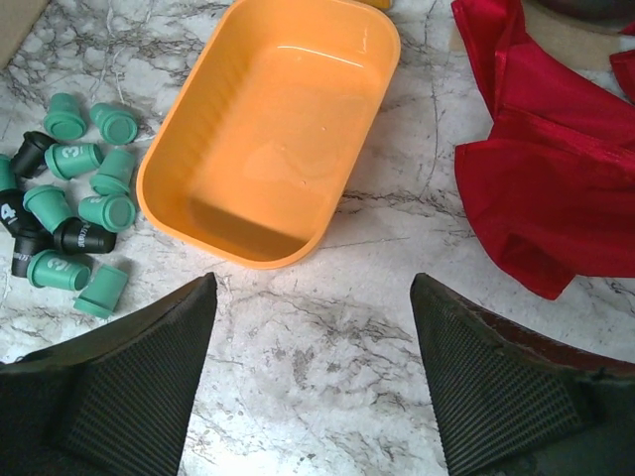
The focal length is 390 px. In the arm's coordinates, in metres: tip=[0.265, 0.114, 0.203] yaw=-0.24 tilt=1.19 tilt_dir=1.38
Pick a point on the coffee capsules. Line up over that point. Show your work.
Coffee capsules: at (84, 237)
Spot straight below the gripper: (340, 330)
Offset right in the image ~ -0.228 m
Offset up in the image ~ 0.081 m
Image right, in the arm's axes = (cos(yaw), sin(yaw)) = (cos(-0.24), sin(-0.24)) = (0.971, -0.238)
Image up, in the arm's axes = (-sin(yaw), cos(yaw)) = (0.238, 0.971)
Move = offset right * image right + offset up * image up = -0.228 * (0.971, -0.238) + 0.081 * (0.238, 0.971) = (-0.202, 0.133) m
Target = tip + move = (0.265, 0.114) + (-0.202, 0.133) = (0.063, 0.247) m
Length of the move = sqrt((-0.202)**2 + 0.133**2) = 0.242 m
Lined up already (within 0.02 m)? 0.242 >= 0.02, so no
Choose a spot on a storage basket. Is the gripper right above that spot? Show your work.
Storage basket: at (268, 129)
Spot straight below the gripper: (340, 330)
Offset right in the image ~ -0.066 m
Offset up in the image ~ 0.192 m
Image right, in the arm's axes = (cos(yaw), sin(yaw)) = (cos(-0.24), sin(-0.24)) = (0.971, -0.238)
Image up, in the arm's axes = (-sin(yaw), cos(yaw)) = (0.238, 0.971)
Move = offset right * image right + offset up * image up = -0.066 * (0.971, -0.238) + 0.192 * (0.238, 0.971) = (-0.018, 0.202) m
Target = tip + move = (0.265, 0.114) + (-0.018, 0.202) = (0.247, 0.316) m
Length of the move = sqrt((-0.018)**2 + 0.202**2) = 0.203 m
Lined up (within 0.02 m)? 0.203 >= 0.02, so no
